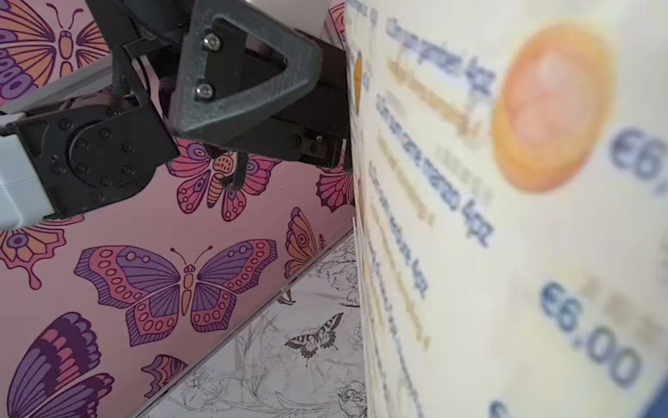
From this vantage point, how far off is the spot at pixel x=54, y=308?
The camera is separated from the spot at pixel x=54, y=308 by 68.9cm.
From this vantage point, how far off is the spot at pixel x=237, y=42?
The camera is separated from the spot at pixel x=237, y=42 by 22.6cm.
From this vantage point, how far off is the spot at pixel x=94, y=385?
The camera is separated from the spot at pixel x=94, y=385 by 73.8cm.
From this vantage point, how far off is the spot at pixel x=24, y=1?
The camera is separated from the spot at pixel x=24, y=1 by 61.6cm.
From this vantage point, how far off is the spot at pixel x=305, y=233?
The camera is separated from the spot at pixel x=305, y=233 by 88.4cm.
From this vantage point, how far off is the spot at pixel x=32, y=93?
The camera is separated from the spot at pixel x=32, y=93 by 63.1cm.
